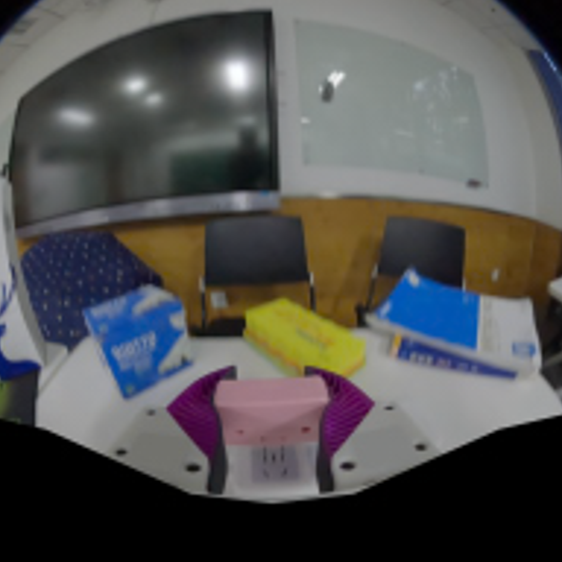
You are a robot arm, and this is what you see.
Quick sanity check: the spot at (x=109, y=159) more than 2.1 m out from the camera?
nope
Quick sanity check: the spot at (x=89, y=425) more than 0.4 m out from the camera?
nope
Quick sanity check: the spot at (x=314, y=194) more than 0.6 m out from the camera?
yep
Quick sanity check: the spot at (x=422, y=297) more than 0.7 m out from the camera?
nope
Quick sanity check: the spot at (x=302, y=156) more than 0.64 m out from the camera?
yep
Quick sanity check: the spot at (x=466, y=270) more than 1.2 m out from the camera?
yep
